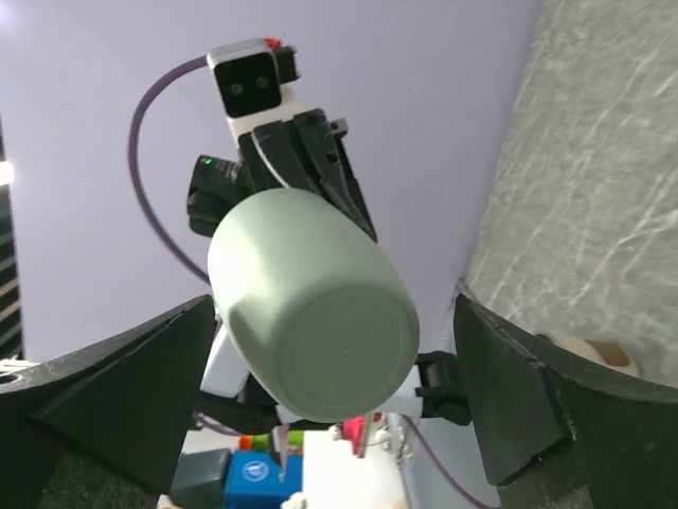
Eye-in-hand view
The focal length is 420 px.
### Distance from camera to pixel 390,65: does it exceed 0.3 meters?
yes

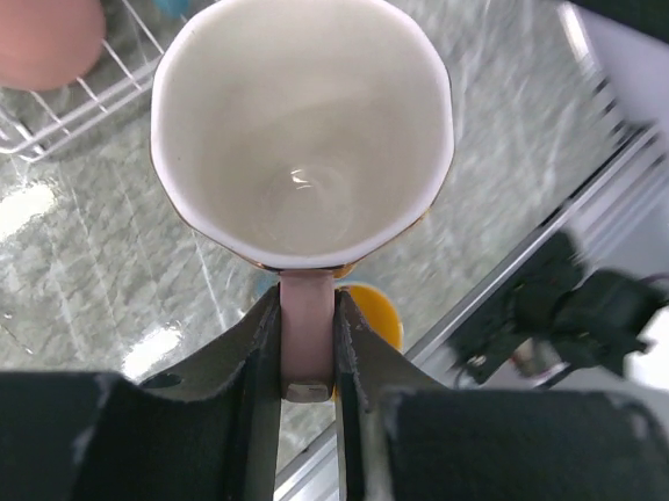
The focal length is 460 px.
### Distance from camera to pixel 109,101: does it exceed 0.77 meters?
no

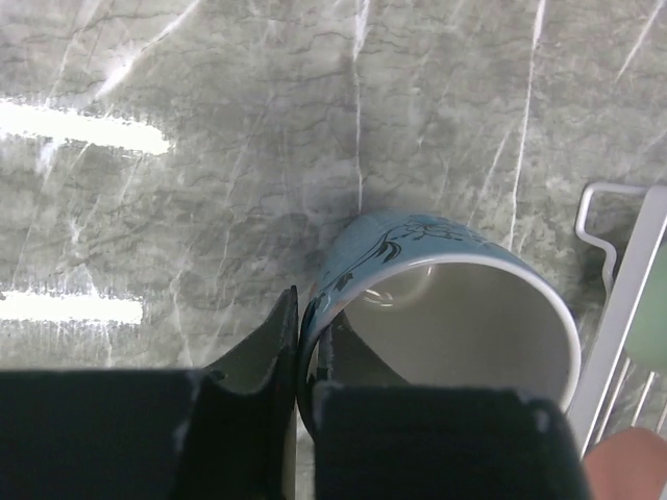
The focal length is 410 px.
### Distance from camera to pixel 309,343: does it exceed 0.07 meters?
yes

